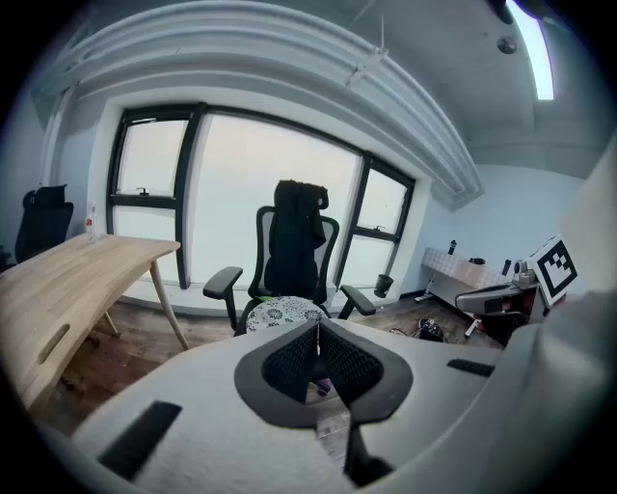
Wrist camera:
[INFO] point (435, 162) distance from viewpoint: 1.33 m.
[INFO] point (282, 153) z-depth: 1.19 m.
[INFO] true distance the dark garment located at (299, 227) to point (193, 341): 1.13 m.
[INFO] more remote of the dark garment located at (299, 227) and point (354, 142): Point (354, 142).
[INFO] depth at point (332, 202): 1.48 m.
